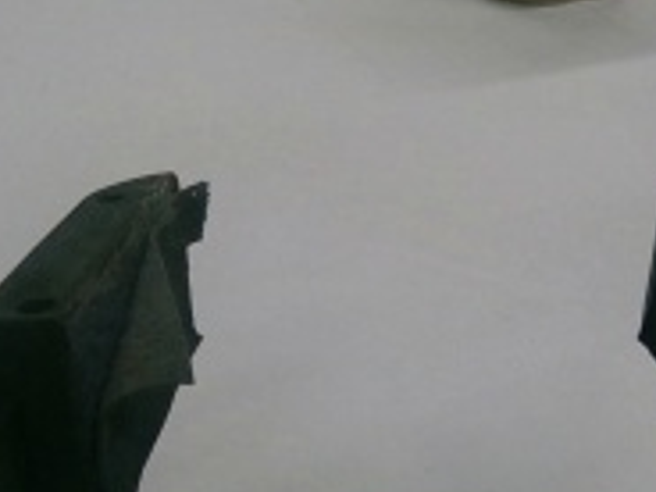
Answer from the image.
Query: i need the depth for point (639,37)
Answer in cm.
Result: 31.6 centimetres
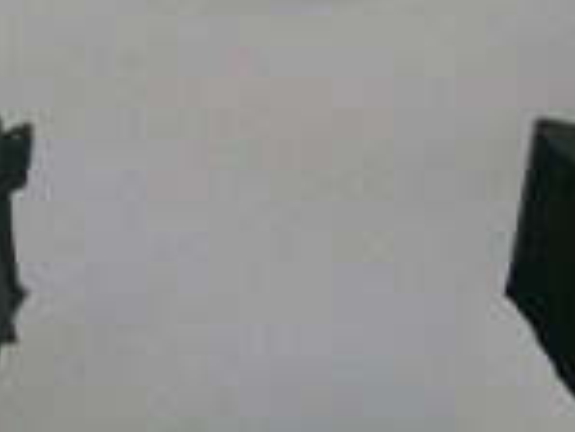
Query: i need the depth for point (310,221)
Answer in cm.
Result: 19.5 centimetres
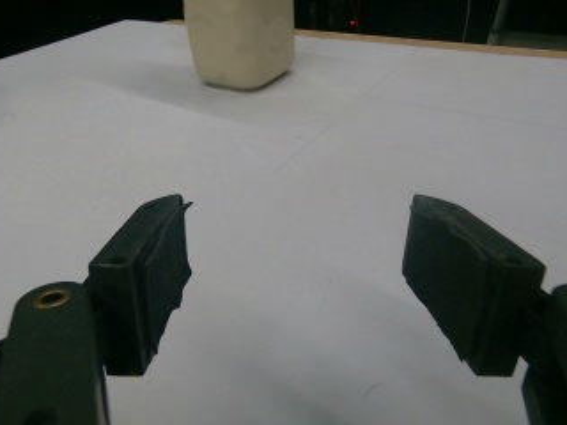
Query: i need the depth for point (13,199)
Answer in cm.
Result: 23.8 centimetres
